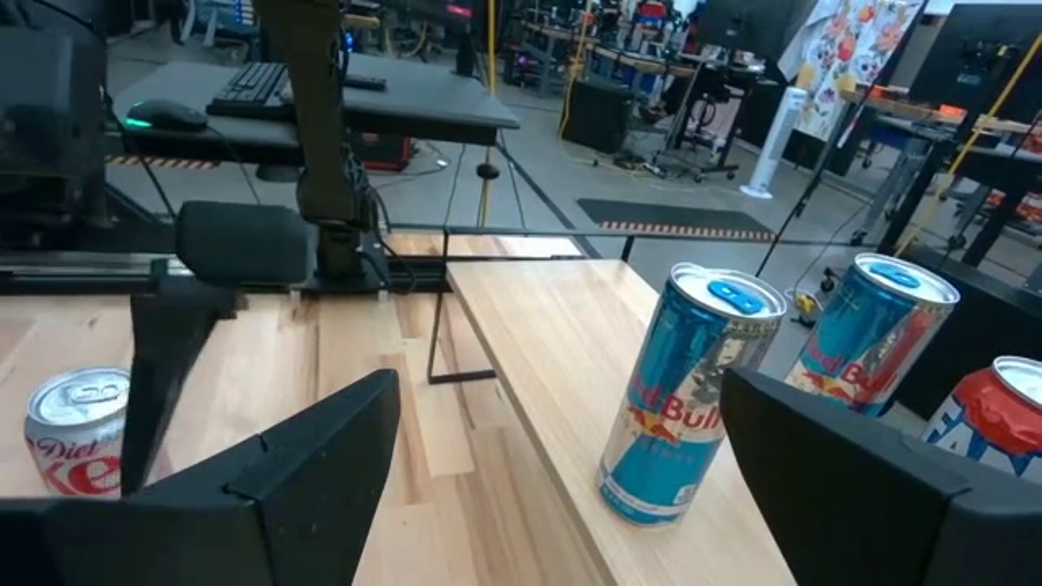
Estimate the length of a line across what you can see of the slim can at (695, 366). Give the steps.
Real size ≈ 13.9 cm
Opposite edges: (630, 519), (736, 272)
Apparent size = √((736 − 630)² + (519 − 272)²) = 269 px
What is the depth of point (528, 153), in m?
4.261
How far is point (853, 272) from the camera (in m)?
0.296
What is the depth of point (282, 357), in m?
0.563
